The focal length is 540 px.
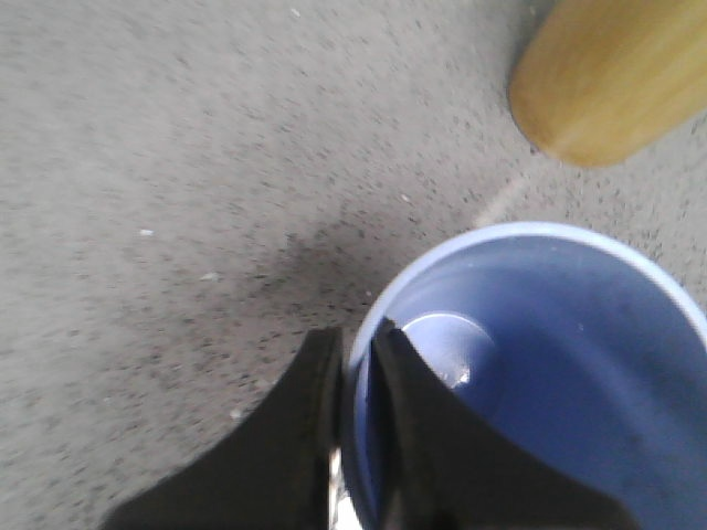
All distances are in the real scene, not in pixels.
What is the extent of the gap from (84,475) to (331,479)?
0.180 meters

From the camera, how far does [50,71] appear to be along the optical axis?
0.868 ft

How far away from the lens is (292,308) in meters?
0.246

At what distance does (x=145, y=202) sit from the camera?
0.829 ft

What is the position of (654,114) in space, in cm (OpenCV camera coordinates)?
(11.3, -4.7, 20.6)

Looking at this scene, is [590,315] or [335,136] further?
[335,136]

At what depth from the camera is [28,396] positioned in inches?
9.00

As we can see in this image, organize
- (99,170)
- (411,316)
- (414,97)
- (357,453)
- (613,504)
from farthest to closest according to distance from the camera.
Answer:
(414,97), (99,170), (411,316), (357,453), (613,504)

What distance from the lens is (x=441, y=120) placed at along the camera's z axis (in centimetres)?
27.6

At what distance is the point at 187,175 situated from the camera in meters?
0.258

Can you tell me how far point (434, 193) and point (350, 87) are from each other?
70 millimetres

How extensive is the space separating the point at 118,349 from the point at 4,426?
53 mm

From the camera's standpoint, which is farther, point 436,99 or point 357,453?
point 436,99

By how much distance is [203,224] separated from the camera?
0.828ft

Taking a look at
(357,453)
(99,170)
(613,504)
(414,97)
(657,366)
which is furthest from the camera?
(414,97)

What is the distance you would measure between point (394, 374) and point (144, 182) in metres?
0.197

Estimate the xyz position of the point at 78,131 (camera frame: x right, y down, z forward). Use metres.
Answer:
(-0.130, -0.051, 0.258)

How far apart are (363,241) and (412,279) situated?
0.431 ft

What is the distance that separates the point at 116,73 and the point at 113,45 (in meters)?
0.016

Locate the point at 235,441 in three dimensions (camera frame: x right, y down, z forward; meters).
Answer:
(-0.016, 0.028, 0.075)

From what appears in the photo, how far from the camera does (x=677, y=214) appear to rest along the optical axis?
0.273 m

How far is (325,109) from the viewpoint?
27.3 cm
